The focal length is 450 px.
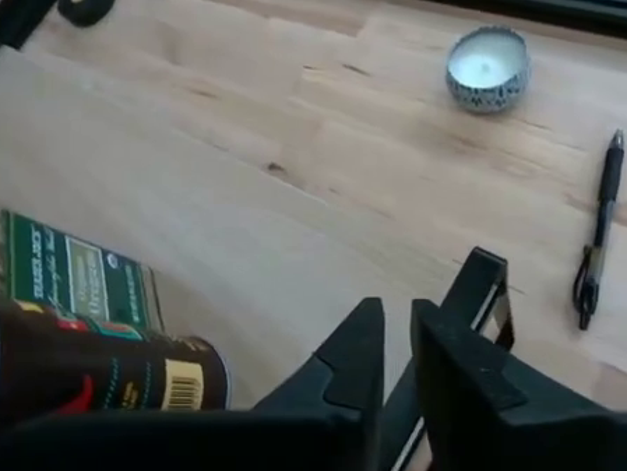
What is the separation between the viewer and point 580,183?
30.5cm

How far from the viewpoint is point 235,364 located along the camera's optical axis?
0.196 meters

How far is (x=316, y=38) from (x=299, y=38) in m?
0.020

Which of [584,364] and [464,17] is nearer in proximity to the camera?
[584,364]

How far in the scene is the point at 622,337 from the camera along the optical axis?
0.264 m

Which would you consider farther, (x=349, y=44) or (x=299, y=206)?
(x=349, y=44)

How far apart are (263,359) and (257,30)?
401mm

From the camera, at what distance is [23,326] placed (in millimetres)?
119

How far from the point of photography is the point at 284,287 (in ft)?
0.655

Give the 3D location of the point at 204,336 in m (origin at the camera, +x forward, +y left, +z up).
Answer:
(0.207, 0.048, -0.045)

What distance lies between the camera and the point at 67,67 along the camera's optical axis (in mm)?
595

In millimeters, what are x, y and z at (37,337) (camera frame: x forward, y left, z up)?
(121, 70, -26)

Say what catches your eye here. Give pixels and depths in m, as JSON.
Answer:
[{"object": "pen", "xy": [599, 231], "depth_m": 0.284}]

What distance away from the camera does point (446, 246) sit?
0.328m

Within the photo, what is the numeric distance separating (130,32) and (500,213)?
494 mm

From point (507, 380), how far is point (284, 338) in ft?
0.448

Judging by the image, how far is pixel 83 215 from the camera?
0.264m

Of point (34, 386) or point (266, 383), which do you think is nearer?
point (34, 386)
